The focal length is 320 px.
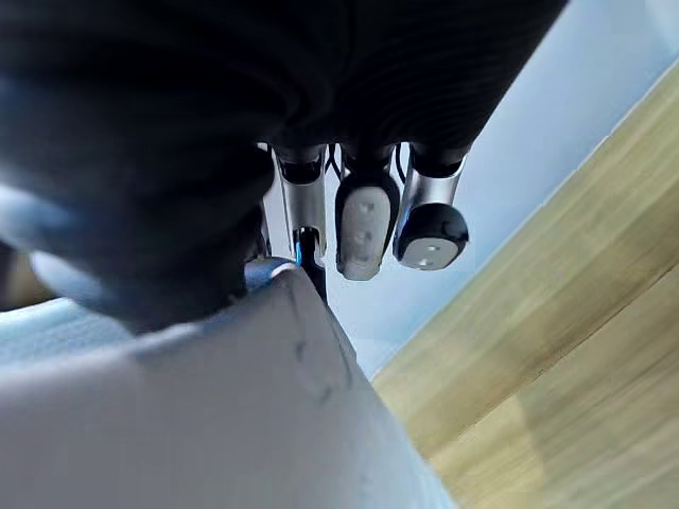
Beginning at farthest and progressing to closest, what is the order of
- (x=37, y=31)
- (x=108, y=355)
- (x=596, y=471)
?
(x=596, y=471), (x=108, y=355), (x=37, y=31)

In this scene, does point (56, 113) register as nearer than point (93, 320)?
Yes

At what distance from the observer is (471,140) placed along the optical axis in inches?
3.08

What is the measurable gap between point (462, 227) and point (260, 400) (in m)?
0.078

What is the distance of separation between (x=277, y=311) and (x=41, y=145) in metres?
0.045

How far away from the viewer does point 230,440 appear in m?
0.052

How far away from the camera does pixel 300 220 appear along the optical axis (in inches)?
4.37

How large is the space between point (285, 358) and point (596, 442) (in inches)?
6.54

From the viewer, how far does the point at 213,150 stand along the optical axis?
45mm

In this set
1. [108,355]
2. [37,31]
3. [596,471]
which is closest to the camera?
[37,31]

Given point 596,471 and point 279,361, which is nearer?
point 279,361

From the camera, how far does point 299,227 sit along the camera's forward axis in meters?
0.113

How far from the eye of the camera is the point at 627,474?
0.422 ft

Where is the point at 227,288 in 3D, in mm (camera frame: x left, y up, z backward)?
(20, -4, -63)

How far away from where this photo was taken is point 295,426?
0.201 ft

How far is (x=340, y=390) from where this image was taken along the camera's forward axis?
7.0 cm

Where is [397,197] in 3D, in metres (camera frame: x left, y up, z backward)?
(-0.020, 0.021, -0.093)

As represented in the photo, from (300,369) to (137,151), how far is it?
0.157 feet

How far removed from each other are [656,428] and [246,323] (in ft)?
0.571

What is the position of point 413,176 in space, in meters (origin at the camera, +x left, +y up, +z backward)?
(-0.025, 0.027, -0.095)

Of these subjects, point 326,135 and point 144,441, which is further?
point 326,135

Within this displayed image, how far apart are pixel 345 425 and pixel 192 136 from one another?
2.43 inches

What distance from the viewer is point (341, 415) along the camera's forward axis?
0.226 ft
